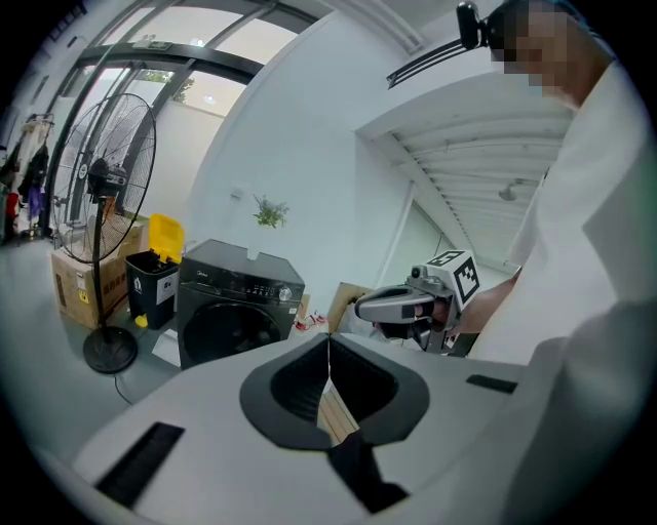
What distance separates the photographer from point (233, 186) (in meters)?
1.090

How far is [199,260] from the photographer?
0.537 metres

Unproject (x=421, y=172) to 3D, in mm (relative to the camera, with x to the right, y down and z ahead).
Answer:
(1333, -1262, 1848)

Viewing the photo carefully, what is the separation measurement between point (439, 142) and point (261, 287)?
85.60 inches

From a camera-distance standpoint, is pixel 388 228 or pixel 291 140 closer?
pixel 291 140

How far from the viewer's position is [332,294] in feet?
6.004

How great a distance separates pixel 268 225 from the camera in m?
0.828

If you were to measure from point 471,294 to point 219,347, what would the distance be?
1.034 m

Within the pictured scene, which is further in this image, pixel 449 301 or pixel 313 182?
pixel 313 182

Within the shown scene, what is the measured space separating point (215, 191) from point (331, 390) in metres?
1.976

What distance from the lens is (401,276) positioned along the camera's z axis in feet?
8.276

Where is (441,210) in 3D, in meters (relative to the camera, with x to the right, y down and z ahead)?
(2.113, -0.933, 2.433)

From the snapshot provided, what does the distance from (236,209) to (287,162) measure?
61.1 cm

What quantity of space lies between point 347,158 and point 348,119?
473 mm

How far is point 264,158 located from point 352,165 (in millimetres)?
904

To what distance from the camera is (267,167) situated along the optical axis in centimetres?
116.4

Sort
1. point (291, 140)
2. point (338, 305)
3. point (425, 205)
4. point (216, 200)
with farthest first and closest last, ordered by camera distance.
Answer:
point (425, 205) → point (338, 305) → point (291, 140) → point (216, 200)

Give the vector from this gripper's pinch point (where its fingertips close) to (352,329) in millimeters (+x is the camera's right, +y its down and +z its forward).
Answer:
(282, 768, 1628)

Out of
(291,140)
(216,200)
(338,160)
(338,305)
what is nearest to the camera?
(216,200)

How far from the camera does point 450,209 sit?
2417mm

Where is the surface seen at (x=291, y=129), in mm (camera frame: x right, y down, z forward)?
(-338, -1199, 1145)

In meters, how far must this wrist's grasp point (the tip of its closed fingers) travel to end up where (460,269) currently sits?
0.185

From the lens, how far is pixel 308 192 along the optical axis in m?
1.381

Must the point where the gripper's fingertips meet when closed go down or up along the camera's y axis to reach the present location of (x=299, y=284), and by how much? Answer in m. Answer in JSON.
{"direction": "down", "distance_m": 0.067}

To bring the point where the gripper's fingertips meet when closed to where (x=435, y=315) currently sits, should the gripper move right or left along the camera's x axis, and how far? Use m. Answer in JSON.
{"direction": "right", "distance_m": 0.137}

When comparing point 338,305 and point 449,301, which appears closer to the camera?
point 449,301

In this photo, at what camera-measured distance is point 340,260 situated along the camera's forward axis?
1753 millimetres
